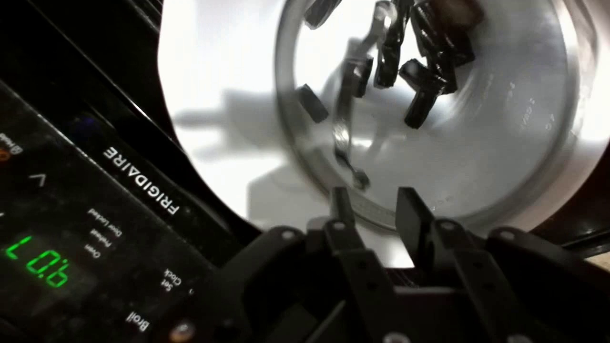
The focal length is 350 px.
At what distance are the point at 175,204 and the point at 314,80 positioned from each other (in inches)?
6.98

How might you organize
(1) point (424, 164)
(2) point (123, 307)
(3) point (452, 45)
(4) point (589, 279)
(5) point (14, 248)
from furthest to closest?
(1) point (424, 164) → (3) point (452, 45) → (2) point (123, 307) → (5) point (14, 248) → (4) point (589, 279)

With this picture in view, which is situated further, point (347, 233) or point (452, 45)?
point (452, 45)

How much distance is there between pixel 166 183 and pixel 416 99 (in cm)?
23.1

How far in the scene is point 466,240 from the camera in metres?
0.118

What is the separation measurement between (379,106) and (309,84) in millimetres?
73

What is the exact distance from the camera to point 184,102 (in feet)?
0.883

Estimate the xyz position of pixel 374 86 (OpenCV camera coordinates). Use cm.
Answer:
(6.4, -8.2, 33.5)

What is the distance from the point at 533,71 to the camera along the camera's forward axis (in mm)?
222

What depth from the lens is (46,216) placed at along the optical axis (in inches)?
8.18

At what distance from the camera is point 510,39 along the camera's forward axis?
0.774ft

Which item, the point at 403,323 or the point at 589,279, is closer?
the point at 403,323

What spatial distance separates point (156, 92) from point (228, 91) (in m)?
0.058

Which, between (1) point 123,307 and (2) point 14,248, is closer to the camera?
(2) point 14,248

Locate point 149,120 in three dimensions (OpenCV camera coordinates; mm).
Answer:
(-127, -42, 280)

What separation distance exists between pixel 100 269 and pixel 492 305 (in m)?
0.222

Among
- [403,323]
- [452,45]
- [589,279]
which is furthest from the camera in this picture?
[452,45]

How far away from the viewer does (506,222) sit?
235 mm

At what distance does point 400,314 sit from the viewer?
0.250 feet

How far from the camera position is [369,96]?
0.342 meters

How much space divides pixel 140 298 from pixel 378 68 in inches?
10.39

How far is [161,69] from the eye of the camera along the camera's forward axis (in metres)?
0.247

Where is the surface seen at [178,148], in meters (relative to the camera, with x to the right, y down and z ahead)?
(-0.106, -0.020, 0.289)
